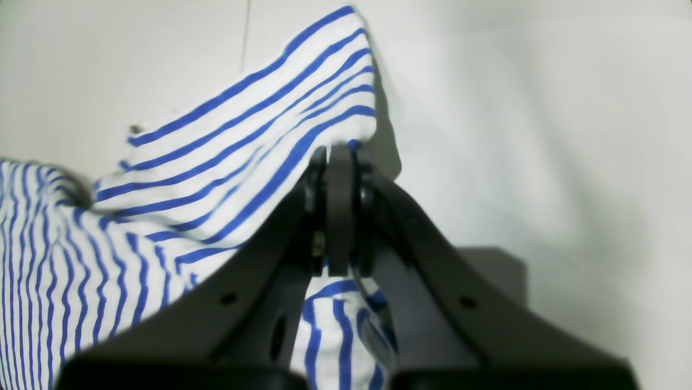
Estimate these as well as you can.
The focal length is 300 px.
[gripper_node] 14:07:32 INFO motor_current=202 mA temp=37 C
From this vantage point, how far off is point (149, 109)? Answer in cm. Round it. Tell me briefly.
Answer:
Estimated at 21 centimeters.
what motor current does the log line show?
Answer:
202 mA
From this vantage point, how far off is point (98, 168)? Answer in cm. Round it. Answer in a sentence.
Answer:
Its depth is about 22 centimeters.
The point at (243, 135) is how far from point (497, 60)? Answer in cm. Round it. Tell me briefly.
Answer:
Approximately 15 centimeters.
How far away from the viewer does the point at (243, 135) sit? Answer in cm. Round it. Tell me briefly.
Answer:
Close to 19 centimeters.
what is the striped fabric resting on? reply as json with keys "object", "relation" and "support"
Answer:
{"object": "striped fabric", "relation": "on", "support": "pale flat surface"}
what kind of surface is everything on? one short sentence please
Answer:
it's a smooth, pale, flat surface that looks like a tabletop.
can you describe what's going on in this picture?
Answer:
a black gripper reaches in from the bottom of the view, with its fingertips at a piece of white cloth with blue stripes. the cloth is crumpled and folded, spreading across the left side and bottom. the right side is mostly bare, with some soft shadows.
